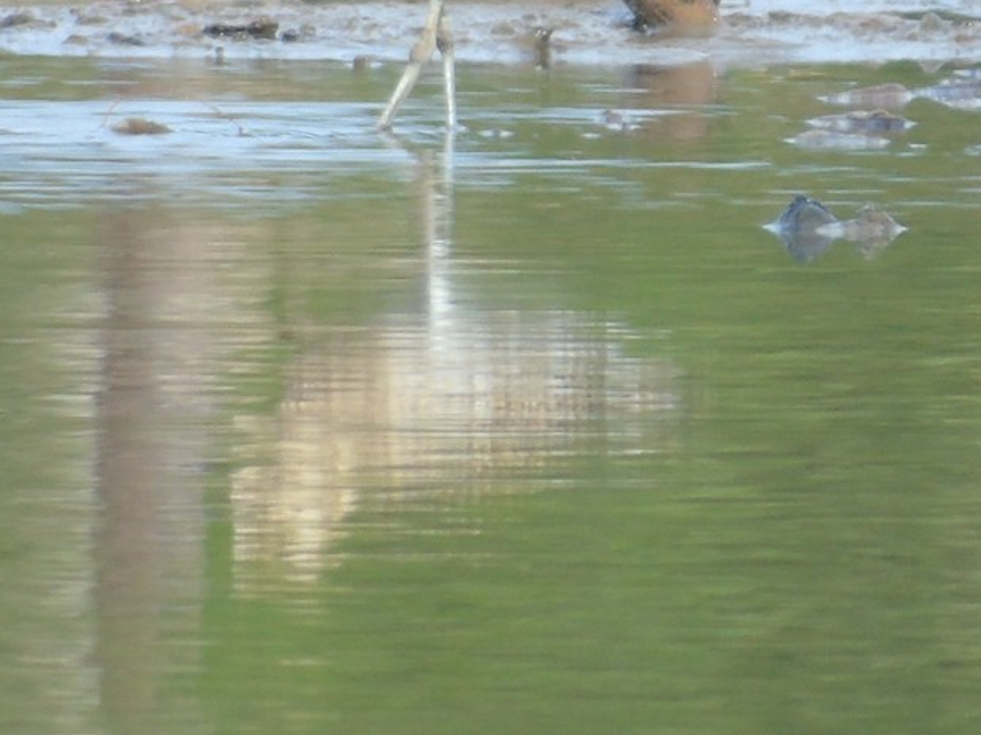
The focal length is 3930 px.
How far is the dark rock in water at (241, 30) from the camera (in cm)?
1072.7
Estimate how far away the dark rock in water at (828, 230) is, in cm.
751.6
